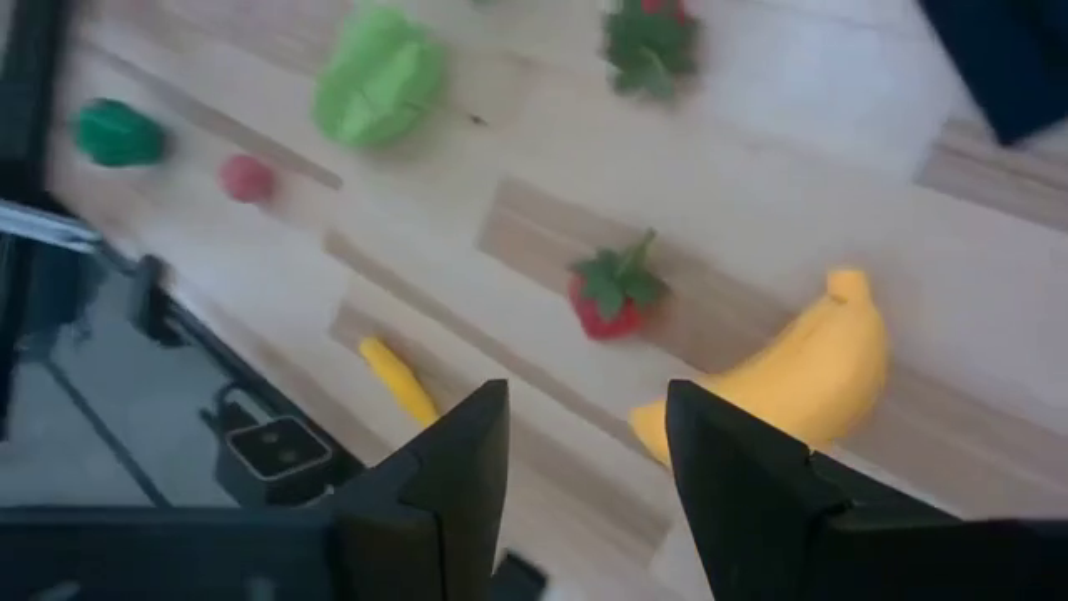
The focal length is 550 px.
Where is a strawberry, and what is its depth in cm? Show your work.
Position in the image: (613, 289)
Edge pixels: (573, 308), (655, 276)
Size in the image = √((655 - 573)² + (308 - 276)²) = 88 px
True size ≈ 3.4 cm
Depth = focal length · true size / size in the image = 550 · 3.4 / 88 = 21.2 cm
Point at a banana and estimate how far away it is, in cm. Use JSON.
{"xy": [806, 384], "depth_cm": 16.8}
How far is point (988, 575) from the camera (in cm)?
3.8
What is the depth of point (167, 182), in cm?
40.1
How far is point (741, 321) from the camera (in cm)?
20.7
